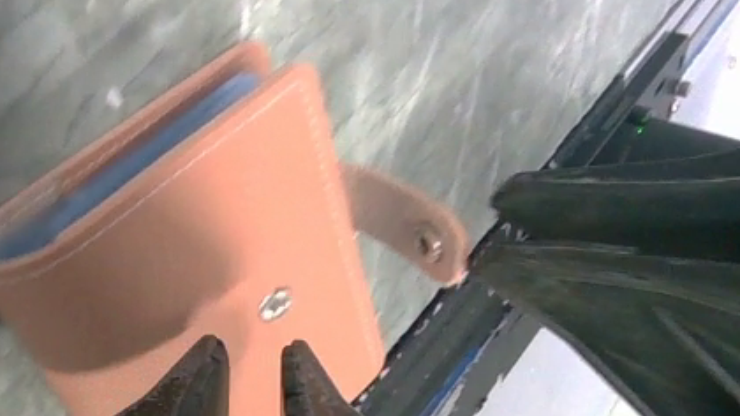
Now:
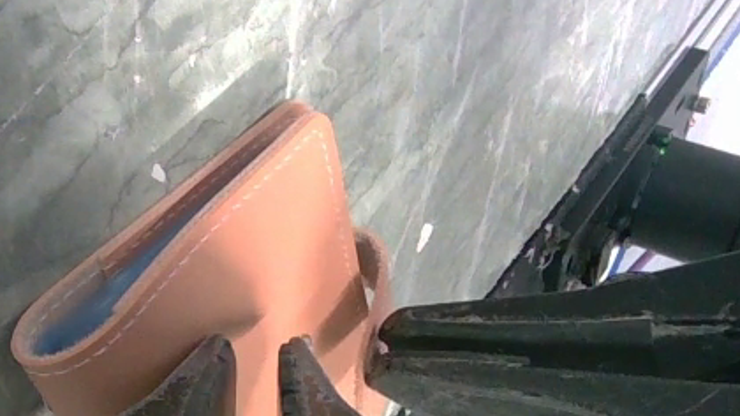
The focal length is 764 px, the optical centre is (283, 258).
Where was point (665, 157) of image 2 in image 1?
[643, 136]
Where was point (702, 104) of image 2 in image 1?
[683, 88]
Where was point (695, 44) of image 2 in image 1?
[675, 29]
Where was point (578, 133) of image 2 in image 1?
[553, 106]
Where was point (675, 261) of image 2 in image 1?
hidden
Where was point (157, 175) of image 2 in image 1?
[113, 99]
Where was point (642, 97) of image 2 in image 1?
[620, 78]
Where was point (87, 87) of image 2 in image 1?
[42, 5]
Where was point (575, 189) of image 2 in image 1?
[552, 164]
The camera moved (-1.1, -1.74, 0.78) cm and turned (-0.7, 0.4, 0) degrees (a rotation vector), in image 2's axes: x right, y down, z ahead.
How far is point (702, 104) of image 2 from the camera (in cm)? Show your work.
Match in image 1: (683, 88)
Lens distortion: small
Corrected for the turn = (683, 88) rotated by (0.7, -0.4, 0) degrees = (677, 79)
Shift in x = 677 - 702 = -25 px
Pixels from centre = 677 - 283 = 394 px
Depth = (focal length * move right - pixels from centre * move ahead) / shift = (764 * (-1.1) - 394 * 0.78) / (-25) = (-840.4 - 307.32) / (-25) = -1147.72 / (-25) = 45.9 cm
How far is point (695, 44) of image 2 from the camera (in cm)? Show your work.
Match in image 1: (675, 29)
Lens distortion: small
Corrected for the turn = (675, 29) rotated by (0.7, -0.4, 0) degrees = (670, 20)
Shift in x = 670 - 695 = -25 px
Pixels from centre = 670 - 283 = 387 px
Depth = (focal length * move right - pixels from centre * move ahead) / shift = (764 * (-1.1) - 387 * 0.78) / (-25) = (-840.4 - 301.86) / (-25) = -1142.26 / (-25) = 45.7 cm
